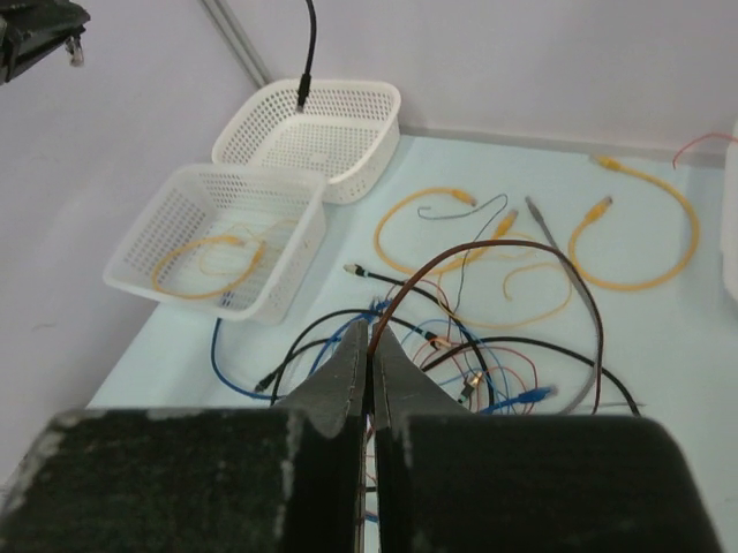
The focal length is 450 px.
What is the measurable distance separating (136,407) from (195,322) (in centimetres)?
16.0

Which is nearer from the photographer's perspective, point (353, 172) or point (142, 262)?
point (353, 172)

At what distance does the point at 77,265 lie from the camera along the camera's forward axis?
0.73 meters

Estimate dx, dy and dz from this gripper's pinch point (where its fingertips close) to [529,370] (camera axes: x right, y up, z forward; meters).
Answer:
(0.187, -0.092, 0.386)

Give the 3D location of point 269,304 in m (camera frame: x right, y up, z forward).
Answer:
(-0.147, -0.036, 0.636)

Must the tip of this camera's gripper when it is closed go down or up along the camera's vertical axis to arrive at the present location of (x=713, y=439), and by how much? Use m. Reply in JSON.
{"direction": "down", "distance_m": 0.142}

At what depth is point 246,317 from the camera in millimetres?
592

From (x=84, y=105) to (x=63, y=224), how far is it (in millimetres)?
186

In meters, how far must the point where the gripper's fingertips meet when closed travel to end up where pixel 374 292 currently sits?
0.52

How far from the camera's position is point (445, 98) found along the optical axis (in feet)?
2.46

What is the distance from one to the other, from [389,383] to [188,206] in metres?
0.85

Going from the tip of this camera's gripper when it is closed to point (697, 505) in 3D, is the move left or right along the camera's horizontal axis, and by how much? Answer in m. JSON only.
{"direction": "right", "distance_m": 0.023}

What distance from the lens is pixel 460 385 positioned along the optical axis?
55.3 centimetres

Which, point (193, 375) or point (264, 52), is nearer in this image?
point (193, 375)

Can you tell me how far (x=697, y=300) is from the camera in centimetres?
51.0

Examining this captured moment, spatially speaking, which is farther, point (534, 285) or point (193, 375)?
point (193, 375)

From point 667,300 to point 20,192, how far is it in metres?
0.87

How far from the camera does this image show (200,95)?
32.92 inches

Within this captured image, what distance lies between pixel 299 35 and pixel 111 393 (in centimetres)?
69.2

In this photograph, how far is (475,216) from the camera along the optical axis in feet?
2.22

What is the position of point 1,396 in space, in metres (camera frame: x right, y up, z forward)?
(-0.575, -0.182, 0.689)

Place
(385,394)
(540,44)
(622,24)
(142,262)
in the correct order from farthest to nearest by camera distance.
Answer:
1. (142,262)
2. (540,44)
3. (622,24)
4. (385,394)

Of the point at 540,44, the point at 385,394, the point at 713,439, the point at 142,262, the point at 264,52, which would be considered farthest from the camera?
the point at 264,52

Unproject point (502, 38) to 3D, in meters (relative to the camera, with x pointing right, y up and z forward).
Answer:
(0.175, 0.328, 0.609)

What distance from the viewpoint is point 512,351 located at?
554mm

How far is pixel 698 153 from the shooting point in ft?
2.00

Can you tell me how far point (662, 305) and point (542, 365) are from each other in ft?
0.51
